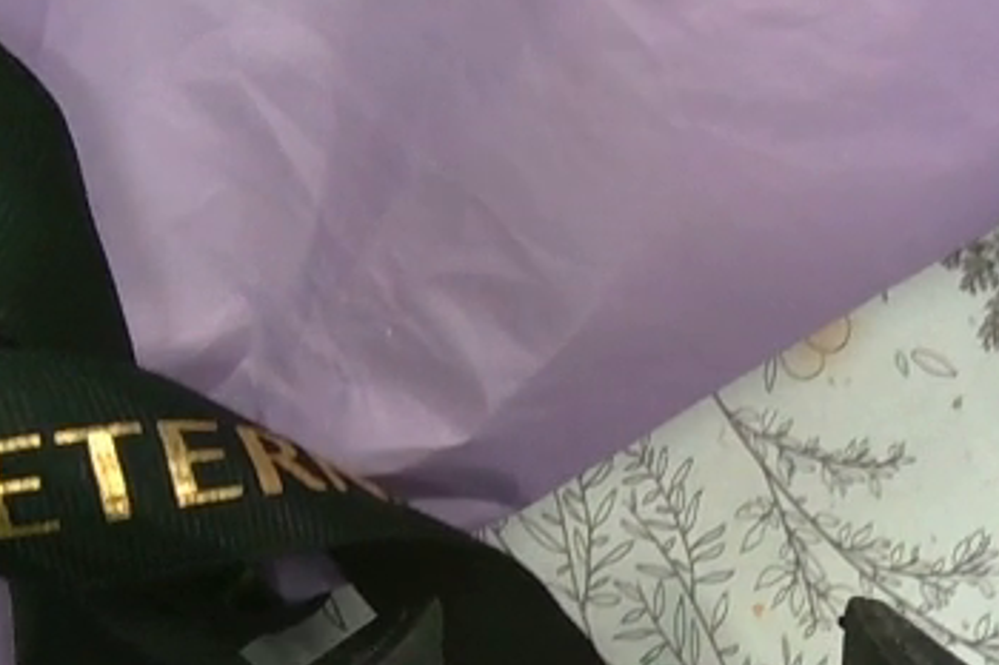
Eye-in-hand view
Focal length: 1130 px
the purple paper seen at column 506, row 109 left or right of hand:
left
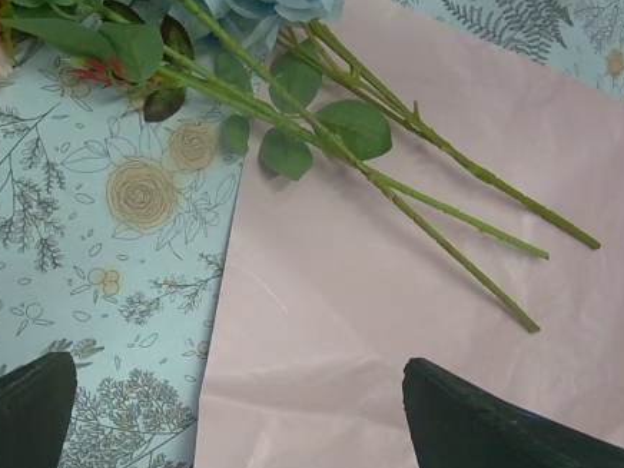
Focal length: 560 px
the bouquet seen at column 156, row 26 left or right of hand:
left
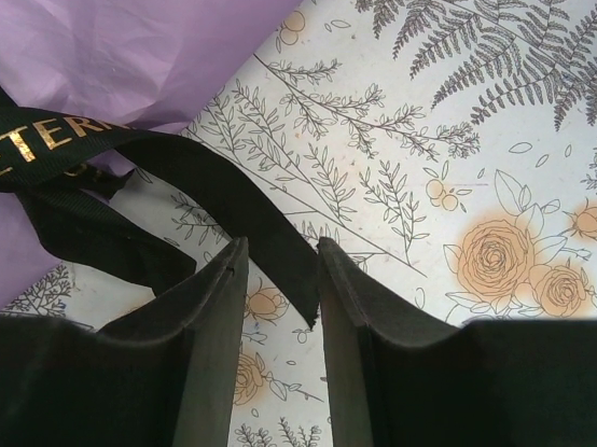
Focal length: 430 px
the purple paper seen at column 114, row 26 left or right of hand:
left
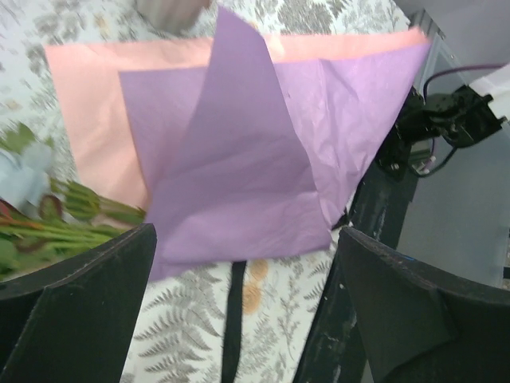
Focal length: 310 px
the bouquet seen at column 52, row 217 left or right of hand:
left
